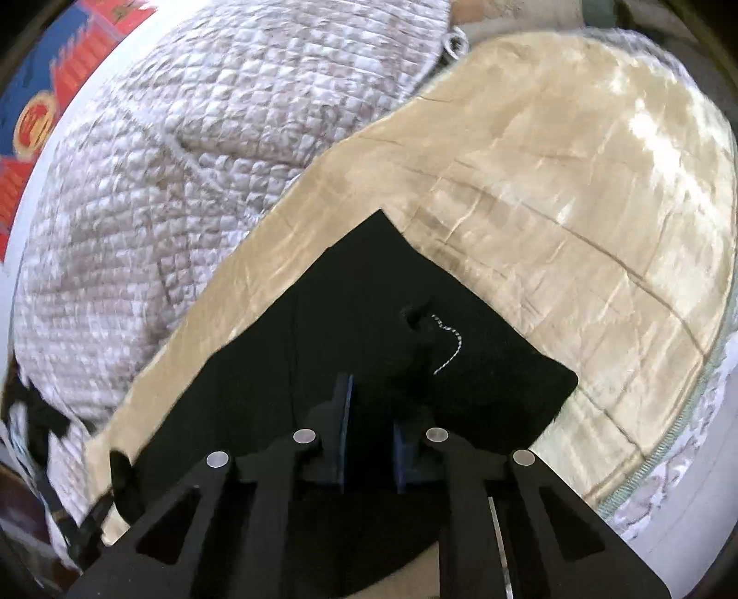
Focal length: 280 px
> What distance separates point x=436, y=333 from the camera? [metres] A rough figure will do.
0.14 m
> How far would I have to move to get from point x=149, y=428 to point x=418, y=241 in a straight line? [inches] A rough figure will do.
18 in
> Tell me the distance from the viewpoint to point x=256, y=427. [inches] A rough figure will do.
6 in
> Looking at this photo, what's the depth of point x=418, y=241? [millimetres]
198 mm
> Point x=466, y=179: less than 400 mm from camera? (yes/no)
Yes
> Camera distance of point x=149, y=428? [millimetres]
321 mm
